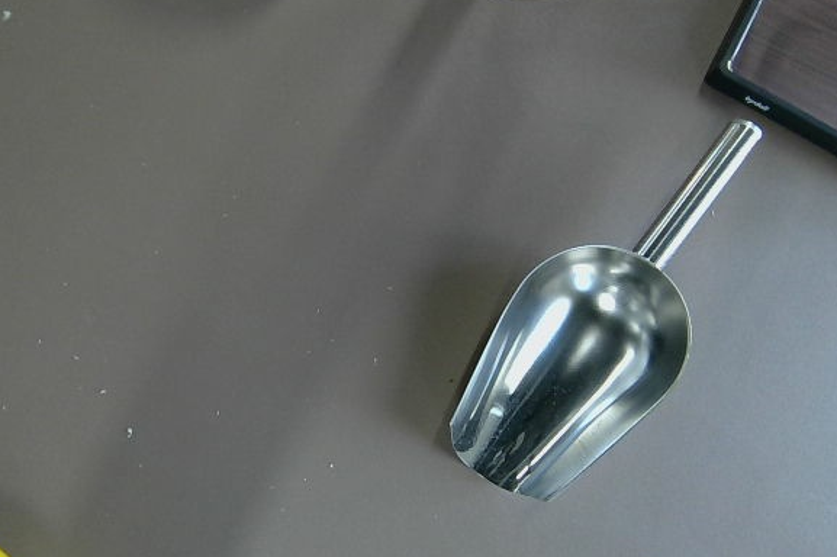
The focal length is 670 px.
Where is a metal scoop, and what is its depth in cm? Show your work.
Pixel: (588, 345)
Edge pixels: (485, 477), (758, 126)
Size in pixels = sqrt((758 - 485)^2 + (477 - 126)^2) = 445 px
True size: about 23.9 cm
Distance from the camera = focal length * true size / size in pixels = 670 * 23.9 / 445 = 36.0 cm
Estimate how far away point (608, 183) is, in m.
0.409
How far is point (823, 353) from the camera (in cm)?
40.4
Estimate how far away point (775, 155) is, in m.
0.418
